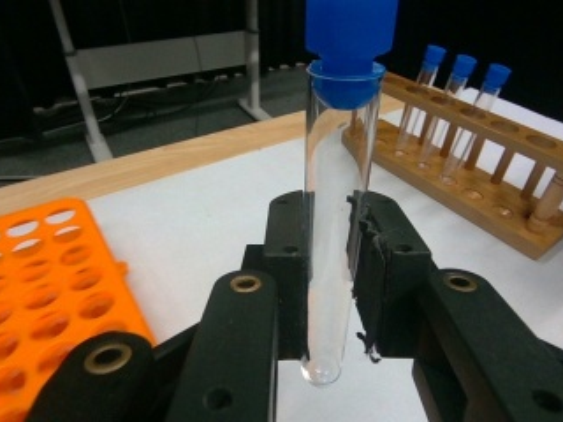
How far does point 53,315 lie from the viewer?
0.200m

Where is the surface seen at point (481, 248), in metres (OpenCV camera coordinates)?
(0.168, 0.032, 0.315)

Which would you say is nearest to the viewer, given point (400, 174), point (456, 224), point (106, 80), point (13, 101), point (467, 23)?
point (456, 224)

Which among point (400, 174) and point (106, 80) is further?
point (106, 80)

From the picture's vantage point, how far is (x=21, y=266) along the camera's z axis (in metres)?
0.226

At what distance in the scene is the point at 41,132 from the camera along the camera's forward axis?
1.451 meters

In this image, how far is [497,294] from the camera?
67mm

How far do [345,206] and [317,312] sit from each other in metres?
0.030

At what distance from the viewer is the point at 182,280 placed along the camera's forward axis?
0.282m

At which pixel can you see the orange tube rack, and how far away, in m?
(0, 291), 0.212 m

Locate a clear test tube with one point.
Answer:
(335, 132)

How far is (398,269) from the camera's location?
7.4cm

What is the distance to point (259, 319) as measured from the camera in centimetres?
6.2

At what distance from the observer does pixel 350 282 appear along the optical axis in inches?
3.50

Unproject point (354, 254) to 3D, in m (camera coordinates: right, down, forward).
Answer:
(0.016, 0.010, 0.085)

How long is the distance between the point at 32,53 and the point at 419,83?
1940mm

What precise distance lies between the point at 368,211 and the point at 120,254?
10.27 inches

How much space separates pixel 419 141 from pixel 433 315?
1.276ft

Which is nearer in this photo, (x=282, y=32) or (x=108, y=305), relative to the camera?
(x=108, y=305)
